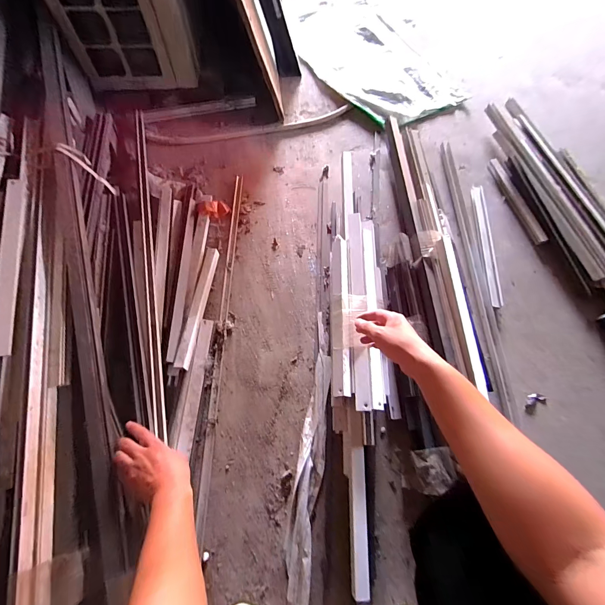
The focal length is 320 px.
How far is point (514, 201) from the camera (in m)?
0.98
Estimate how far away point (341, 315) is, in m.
0.69
